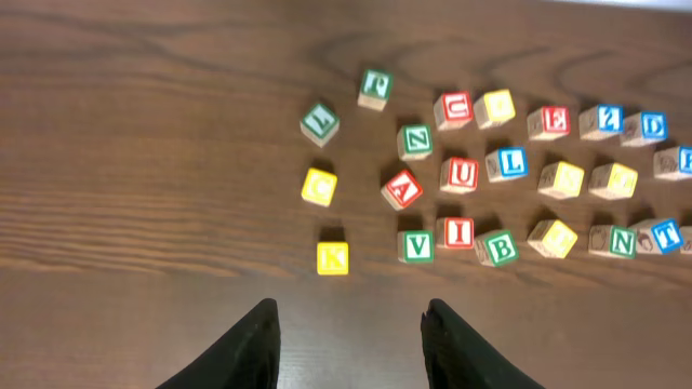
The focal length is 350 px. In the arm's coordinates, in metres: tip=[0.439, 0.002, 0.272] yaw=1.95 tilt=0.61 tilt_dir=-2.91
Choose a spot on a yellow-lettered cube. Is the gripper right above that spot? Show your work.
Yellow-lettered cube: at (320, 179)
Spot straight below the gripper: (321, 266)
Gap right in the picture ≈ -0.003 m
Gap up in the picture ≈ 0.085 m
Picture right, in the arm's axes = (cos(yaw), sin(yaw)) = (cos(1.95), sin(1.95)) = (-0.370, 0.929)
Picture up, in the arm's axes = (-sin(yaw), cos(yaw)) = (-0.929, -0.370)
Move = gap right × picture right + gap up × picture up = -0.003 × (-0.370, 0.929) + 0.085 × (-0.929, -0.370) = (-0.078, -0.034) m
Target = tip + move = (0.439, 0.002) + (-0.078, -0.034) = (0.361, -0.032) m
Distance to move = √((-0.078)² + (-0.034)²) = 0.085 m
Lined up (within 0.02 m)? 0.085 ≥ 0.02, so no
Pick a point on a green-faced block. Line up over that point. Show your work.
Green-faced block: at (416, 241)
Spot straight below the gripper: (321, 266)
Gap right in the picture ≈ 0.095 m
Gap up in the picture ≈ 0.025 m
Picture right, in the arm's axes = (cos(yaw), sin(yaw)) = (cos(1.95), sin(1.95)) = (-0.370, 0.929)
Picture up, in the arm's axes = (-sin(yaw), cos(yaw)) = (-0.929, -0.370)
Move = gap right × picture right + gap up × picture up = 0.095 × (-0.370, 0.929) + 0.025 × (-0.929, -0.370) = (-0.058, 0.079) m
Target = tip + move = (0.439, 0.002) + (-0.058, 0.079) = (0.381, 0.081) m
Distance to move = √((-0.058)² + 0.079²) = 0.098 m
Lined up to begin with (within 0.02 m)? 0.098 ≥ 0.02, so no
